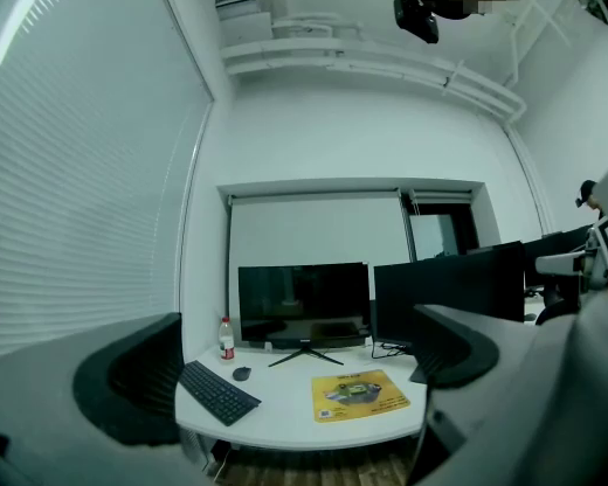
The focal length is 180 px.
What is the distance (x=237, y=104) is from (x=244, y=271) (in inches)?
55.82

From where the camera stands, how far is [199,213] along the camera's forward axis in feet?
2.857

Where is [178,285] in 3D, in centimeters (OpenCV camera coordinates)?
(-58.1, 20.8, 71.0)

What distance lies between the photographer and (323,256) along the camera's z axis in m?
1.135

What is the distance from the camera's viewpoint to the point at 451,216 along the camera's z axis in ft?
4.587

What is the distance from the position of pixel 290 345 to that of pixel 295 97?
1.793 meters

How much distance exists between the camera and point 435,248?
1.351m

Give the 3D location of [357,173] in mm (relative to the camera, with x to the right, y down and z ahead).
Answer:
(348, -447, 1071)

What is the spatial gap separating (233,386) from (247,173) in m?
1.122

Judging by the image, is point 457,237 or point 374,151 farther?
point 457,237

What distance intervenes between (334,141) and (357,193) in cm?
39.8

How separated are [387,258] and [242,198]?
109.1cm

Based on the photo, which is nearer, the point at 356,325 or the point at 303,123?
the point at 356,325

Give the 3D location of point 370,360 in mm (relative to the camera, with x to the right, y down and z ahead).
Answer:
(299, 535, 707)

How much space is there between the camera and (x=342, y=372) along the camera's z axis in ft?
2.106

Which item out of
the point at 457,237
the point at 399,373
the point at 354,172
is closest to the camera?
the point at 399,373

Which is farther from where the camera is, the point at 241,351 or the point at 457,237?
the point at 457,237

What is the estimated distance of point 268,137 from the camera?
1.128 meters

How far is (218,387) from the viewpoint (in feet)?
1.580

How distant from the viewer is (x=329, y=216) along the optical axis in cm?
117.6

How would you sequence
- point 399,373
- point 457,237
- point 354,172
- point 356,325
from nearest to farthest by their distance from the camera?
point 399,373, point 356,325, point 354,172, point 457,237

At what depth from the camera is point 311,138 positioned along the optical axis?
112.3 centimetres

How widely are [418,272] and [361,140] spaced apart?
0.998 meters
